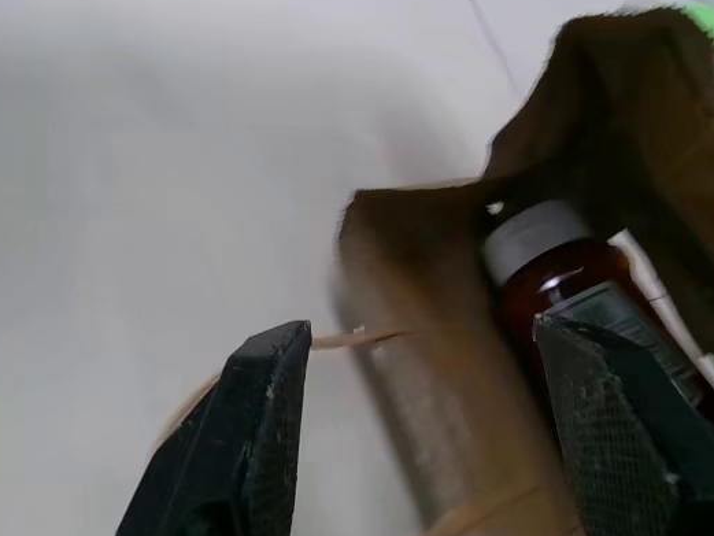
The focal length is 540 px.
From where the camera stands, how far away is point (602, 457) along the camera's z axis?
0.237 ft

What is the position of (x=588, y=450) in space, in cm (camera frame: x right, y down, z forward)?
(3.4, 2.7, 7.7)

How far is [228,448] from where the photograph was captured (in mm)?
63

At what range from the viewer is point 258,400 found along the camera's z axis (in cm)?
6.9

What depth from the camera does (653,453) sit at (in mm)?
60

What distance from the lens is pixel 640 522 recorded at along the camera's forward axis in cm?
6.2

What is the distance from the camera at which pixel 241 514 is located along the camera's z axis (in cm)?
6.0

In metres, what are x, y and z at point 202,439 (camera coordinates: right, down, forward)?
(-0.019, 0.021, 0.065)

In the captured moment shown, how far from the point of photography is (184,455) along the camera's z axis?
0.063 metres

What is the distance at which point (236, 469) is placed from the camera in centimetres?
6.1

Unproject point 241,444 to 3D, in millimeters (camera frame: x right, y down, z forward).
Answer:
(-14, 21, 64)

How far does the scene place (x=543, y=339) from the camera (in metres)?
0.095
